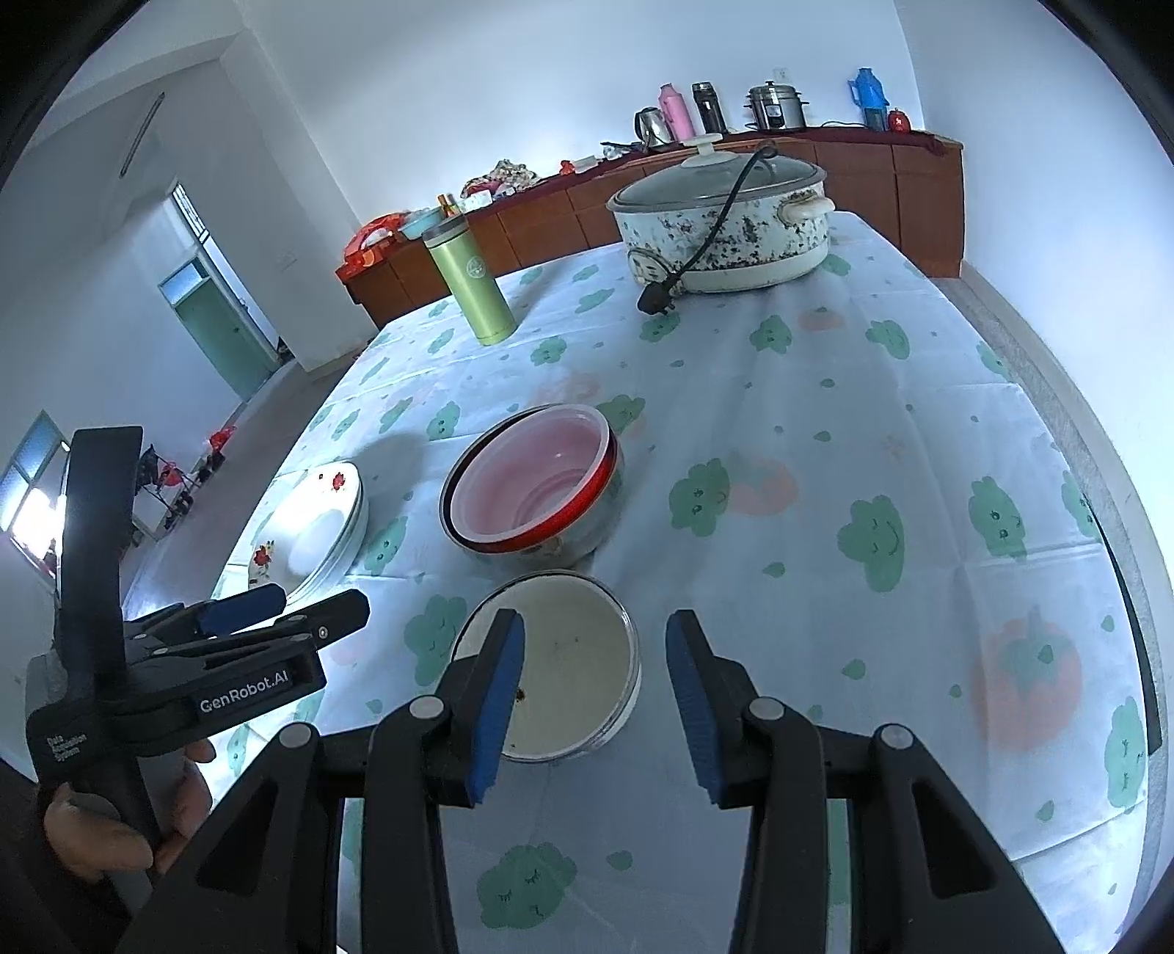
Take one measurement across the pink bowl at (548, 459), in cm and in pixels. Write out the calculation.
Real span: about 12.1 cm
Edges: (457, 533), (601, 414)
Span in pixels = sqrt((601 - 457)^2 + (533 - 414)^2) = 187 px
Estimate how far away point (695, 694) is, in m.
0.087
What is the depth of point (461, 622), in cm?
30.9
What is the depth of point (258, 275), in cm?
279.5
